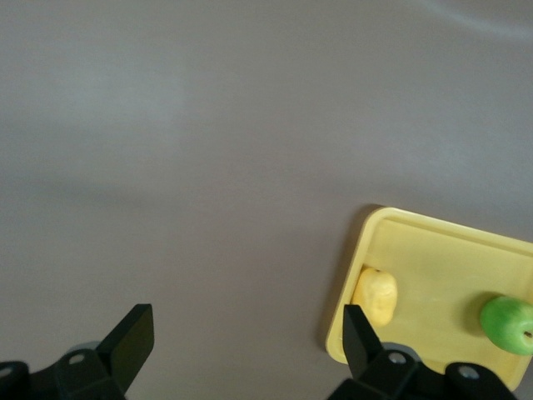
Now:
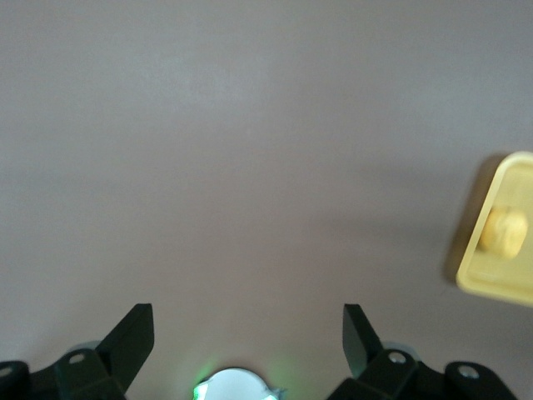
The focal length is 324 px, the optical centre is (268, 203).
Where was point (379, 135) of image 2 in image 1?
[235, 177]
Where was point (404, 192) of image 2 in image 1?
[266, 245]
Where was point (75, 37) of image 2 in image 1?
out of view
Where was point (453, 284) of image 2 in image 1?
[324, 352]
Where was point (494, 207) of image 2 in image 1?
[365, 264]
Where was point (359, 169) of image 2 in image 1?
[213, 216]
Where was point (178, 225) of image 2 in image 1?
out of view
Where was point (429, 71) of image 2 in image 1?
[289, 108]
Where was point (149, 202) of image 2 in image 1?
out of view
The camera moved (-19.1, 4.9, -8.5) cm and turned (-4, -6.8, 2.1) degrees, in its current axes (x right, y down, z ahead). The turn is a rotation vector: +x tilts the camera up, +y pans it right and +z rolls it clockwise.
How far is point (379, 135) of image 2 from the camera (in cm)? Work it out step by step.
Same point in image 1: (235, 177)
Lens distortion: small
With the camera's turn undone = (235, 177) rotated by (4, 6.8, -2.1) degrees = (272, 155)
Shift in x = 272 - 379 = -107 px
Pixels from centre = 272 - 268 = 4 px
Depth = (focal length * move right - pixels from centre * move ahead) / shift = (324 * (-19.1) - 4 * (-8.5)) / (-107) = (-6188.4 - (-34)) / (-107) = -6154.4 / (-107) = 57.5 cm
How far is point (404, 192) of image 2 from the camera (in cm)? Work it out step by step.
Same point in image 1: (266, 245)
Lens distortion: small
With the camera's turn undone = (266, 245) rotated by (4, 6.8, -2.1) degrees = (306, 222)
Shift in x = 306 - 404 = -98 px
Pixels from centre = 306 - 268 = 38 px
Depth = (focal length * move right - pixels from centre * move ahead) / shift = (324 * (-19.1) - 38 * (-8.5)) / (-98) = (-6188.4 - (-323)) / (-98) = -5865.4 / (-98) = 59.9 cm
